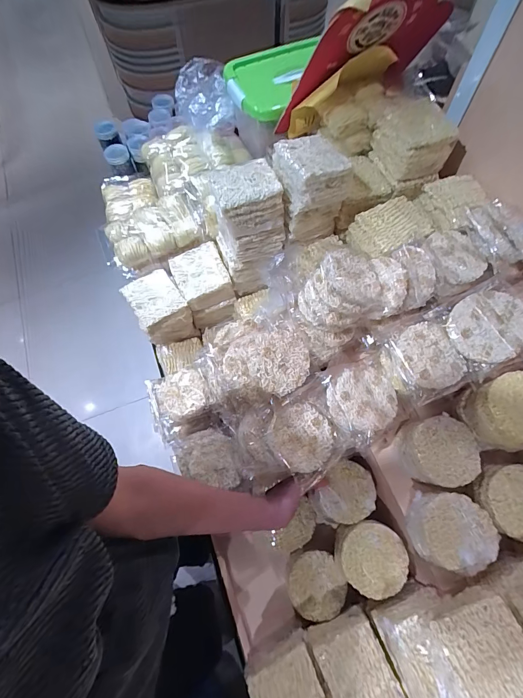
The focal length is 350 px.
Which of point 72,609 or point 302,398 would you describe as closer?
point 72,609

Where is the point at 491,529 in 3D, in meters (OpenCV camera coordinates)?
(0.356, 0.278, 0.539)

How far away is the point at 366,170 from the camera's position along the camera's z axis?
737 mm

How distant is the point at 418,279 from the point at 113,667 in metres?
0.669

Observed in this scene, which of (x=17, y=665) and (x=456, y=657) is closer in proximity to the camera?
(x=17, y=665)

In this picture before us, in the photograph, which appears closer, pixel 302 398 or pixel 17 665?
pixel 17 665

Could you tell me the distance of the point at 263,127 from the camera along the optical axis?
35.16 inches

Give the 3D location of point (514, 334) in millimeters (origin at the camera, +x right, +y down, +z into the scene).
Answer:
(394, -23, 543)

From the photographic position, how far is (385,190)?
71.8cm

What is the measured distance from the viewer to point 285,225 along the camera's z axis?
720 mm

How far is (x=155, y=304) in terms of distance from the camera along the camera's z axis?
771mm

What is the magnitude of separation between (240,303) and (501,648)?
0.715 meters

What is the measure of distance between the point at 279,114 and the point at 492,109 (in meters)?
0.425

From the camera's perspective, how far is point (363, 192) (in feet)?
2.328

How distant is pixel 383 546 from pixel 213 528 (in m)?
0.317

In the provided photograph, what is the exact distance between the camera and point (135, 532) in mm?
443

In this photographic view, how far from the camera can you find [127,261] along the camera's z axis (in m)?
0.788

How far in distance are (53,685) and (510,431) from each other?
24.80 inches

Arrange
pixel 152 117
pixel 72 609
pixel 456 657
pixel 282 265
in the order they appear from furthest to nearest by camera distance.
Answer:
pixel 152 117, pixel 282 265, pixel 456 657, pixel 72 609

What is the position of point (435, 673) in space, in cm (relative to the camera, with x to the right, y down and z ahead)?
(24.3, 45.4, 48.8)

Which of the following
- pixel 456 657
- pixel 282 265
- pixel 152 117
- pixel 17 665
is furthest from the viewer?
pixel 152 117

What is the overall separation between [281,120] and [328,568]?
969 millimetres

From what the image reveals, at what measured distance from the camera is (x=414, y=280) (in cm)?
61.2
